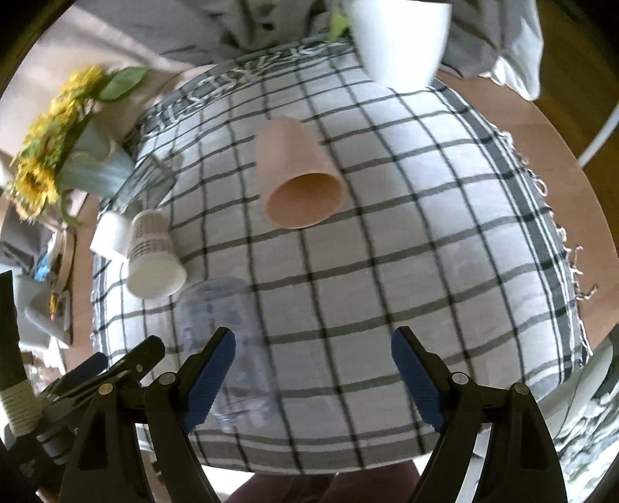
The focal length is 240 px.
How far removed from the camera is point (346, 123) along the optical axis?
0.258 m

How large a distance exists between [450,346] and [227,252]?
24.1 centimetres

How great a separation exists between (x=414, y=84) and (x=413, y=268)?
26.9 centimetres

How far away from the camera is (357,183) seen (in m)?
0.234

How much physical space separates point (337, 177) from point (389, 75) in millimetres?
222

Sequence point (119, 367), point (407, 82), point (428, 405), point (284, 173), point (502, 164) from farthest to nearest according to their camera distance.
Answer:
1. point (407, 82)
2. point (502, 164)
3. point (284, 173)
4. point (119, 367)
5. point (428, 405)

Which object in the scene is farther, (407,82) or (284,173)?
(407,82)

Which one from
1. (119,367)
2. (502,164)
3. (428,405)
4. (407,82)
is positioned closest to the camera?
(428,405)

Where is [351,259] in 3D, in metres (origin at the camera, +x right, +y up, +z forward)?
(0.036, 0.006, 0.216)

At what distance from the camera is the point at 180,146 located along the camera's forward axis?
1.073 ft

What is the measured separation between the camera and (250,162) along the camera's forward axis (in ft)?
0.898

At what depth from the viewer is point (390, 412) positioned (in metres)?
0.174

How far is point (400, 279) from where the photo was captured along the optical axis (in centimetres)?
20.2

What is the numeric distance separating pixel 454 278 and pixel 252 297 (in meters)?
0.193

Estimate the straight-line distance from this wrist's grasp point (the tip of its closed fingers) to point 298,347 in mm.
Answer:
88

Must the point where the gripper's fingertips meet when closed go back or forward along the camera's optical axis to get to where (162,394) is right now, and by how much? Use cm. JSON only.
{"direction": "back", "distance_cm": 6.8}

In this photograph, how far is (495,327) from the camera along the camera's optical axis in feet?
0.550

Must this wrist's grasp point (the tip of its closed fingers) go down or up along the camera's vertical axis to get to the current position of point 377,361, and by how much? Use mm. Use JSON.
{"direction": "down", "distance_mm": 46}

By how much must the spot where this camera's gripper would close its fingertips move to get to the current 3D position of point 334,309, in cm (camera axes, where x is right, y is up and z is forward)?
(1.8, -0.2, 8.0)

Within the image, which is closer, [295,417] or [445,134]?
[295,417]

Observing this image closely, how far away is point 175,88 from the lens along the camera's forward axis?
0.327 meters

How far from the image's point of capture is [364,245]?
217 mm

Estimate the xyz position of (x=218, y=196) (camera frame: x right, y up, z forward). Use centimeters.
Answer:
(-11.7, 8.6, 27.2)

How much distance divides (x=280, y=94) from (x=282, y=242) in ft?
0.838

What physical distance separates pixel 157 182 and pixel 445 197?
1.226 feet

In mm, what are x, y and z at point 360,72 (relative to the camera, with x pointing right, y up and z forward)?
(76, 310, 283)
